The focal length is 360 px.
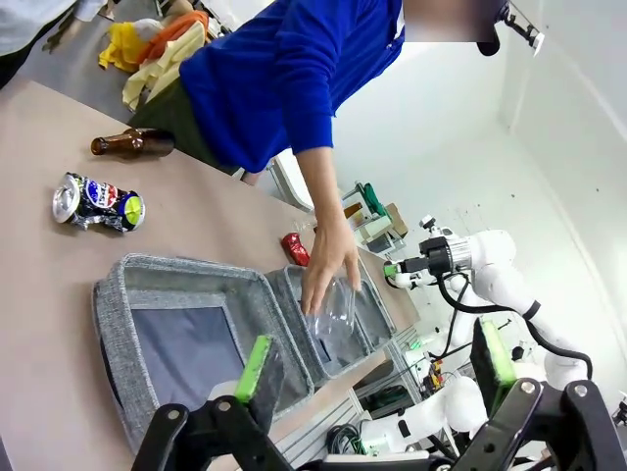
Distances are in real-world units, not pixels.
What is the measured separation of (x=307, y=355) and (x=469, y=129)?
3765mm

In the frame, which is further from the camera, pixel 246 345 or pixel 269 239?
pixel 269 239

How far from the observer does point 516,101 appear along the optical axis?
3.14 m

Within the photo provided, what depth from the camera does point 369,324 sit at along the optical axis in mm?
1138

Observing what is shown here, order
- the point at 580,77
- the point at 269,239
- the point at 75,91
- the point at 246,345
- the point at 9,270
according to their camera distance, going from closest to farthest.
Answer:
the point at 9,270 → the point at 246,345 → the point at 269,239 → the point at 75,91 → the point at 580,77

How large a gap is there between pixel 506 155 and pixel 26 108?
4067 millimetres

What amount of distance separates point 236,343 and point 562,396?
52.0cm

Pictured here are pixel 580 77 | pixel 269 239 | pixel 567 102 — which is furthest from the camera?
pixel 567 102

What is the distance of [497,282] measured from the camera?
77.0 centimetres

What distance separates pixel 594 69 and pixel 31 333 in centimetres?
325.3

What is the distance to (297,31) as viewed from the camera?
1.831 ft

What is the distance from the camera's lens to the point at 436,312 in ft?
11.05

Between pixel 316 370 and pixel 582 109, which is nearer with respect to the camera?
pixel 316 370

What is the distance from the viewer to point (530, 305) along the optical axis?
74.0 centimetres

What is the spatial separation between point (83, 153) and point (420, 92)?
3061mm

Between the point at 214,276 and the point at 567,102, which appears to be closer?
the point at 214,276

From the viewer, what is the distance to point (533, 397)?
79 mm

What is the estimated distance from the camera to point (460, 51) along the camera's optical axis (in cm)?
262.0

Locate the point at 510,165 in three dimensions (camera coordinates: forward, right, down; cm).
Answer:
(341.4, 214.6, -82.4)

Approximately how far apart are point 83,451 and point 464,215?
3.77 m

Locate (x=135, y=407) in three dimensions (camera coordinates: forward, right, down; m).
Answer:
(0.285, -0.171, 0.159)

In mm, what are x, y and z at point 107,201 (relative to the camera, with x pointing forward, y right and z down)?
(399, -263, -50)

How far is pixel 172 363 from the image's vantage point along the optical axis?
41.0 centimetres
